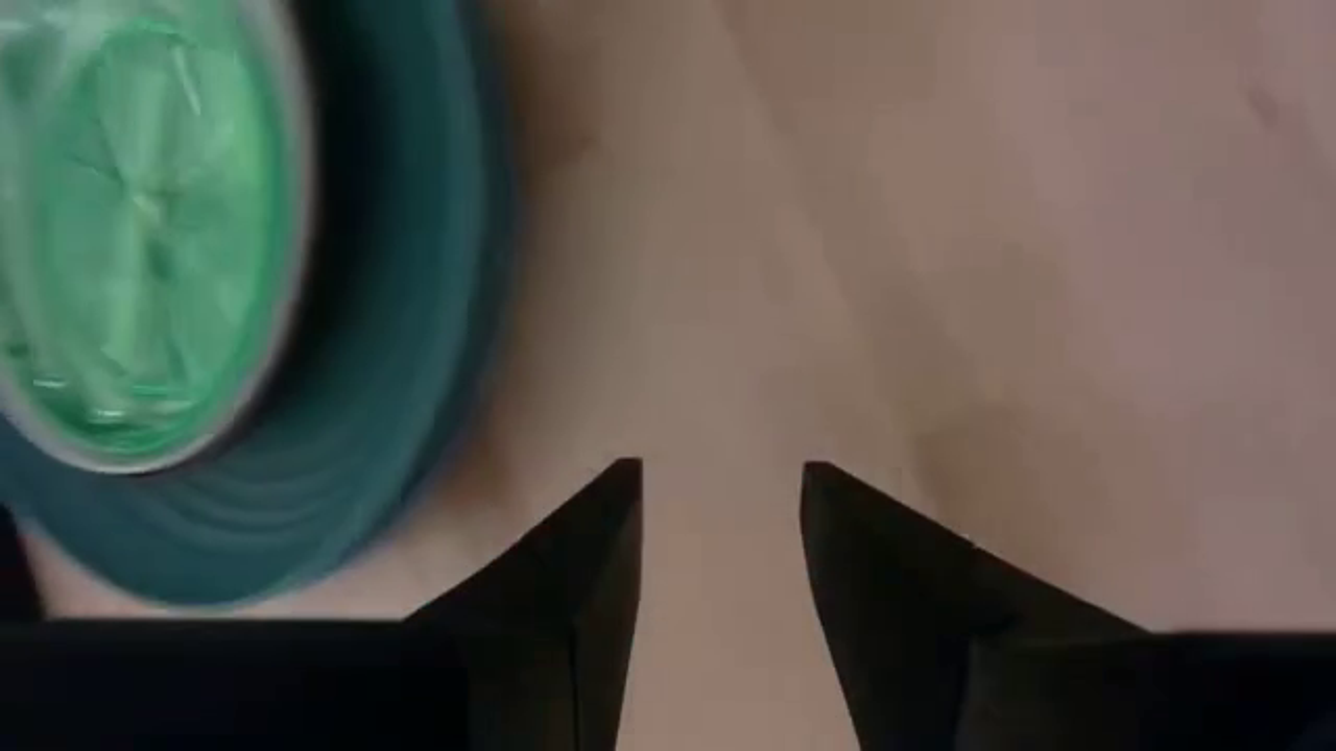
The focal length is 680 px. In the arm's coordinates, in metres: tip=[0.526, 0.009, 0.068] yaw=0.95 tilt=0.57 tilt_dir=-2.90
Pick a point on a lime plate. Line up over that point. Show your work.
Lime plate: at (155, 126)
Going straight down, the gripper lands at: (825, 461)
Error right in the picture ~ -0.190 m
Error up in the picture ~ 0.098 m
Picture right, in the arm's axes = (cos(yaw), sin(yaw)) = (cos(0.95), sin(0.95)) = (0.582, 0.813)
Picture up, in the arm's axes = (-sin(yaw), cos(yaw)) = (-0.813, 0.582)
Move = error right * picture right + error up * picture up = -0.190 * (0.582, 0.813) + 0.098 * (-0.813, 0.582) = (-0.190, -0.097) m
Target = tip + move = (0.526, 0.009) + (-0.190, -0.097) = (0.336, -0.088) m
Distance to move = sqrt((-0.190)**2 + (-0.097)**2) = 0.213 m
Lined up before moving (within 0.02 m)? 0.213 >= 0.02, so no
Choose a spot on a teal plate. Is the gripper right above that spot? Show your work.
Teal plate: at (224, 530)
Going straight down, the gripper lands at: (825, 461)
Error right in the picture ~ -0.178 m
Error up in the picture ~ -0.026 m
Picture right, in the arm's axes = (cos(yaw), sin(yaw)) = (cos(0.95), sin(0.95)) = (0.582, 0.813)
Picture up, in the arm's axes = (-sin(yaw), cos(yaw)) = (-0.813, 0.582)
Move = error right * picture right + error up * picture up = -0.178 * (0.582, 0.813) + (-0.026) * (-0.813, 0.582) = (-0.082, -0.160) m
Target = tip + move = (0.526, 0.009) + (-0.082, -0.160) = (0.444, -0.151) m
Distance to move = sqrt((-0.082)**2 + (-0.160)**2) = 0.180 m
Lined up (within 0.02 m)? 0.180 >= 0.02, so no
